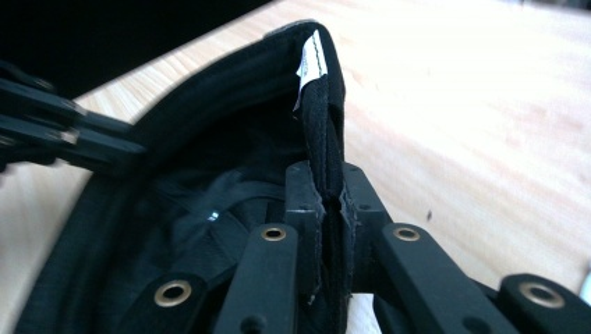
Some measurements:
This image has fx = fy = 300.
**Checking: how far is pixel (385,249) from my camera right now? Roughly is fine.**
Pixel (385,249) sits about 7 centimeters away.

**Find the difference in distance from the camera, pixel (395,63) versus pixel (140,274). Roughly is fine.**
The gap is 12 centimeters.

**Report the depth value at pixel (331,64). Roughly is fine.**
About 12 centimeters.

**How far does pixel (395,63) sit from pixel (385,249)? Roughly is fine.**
Roughly 29 centimeters.

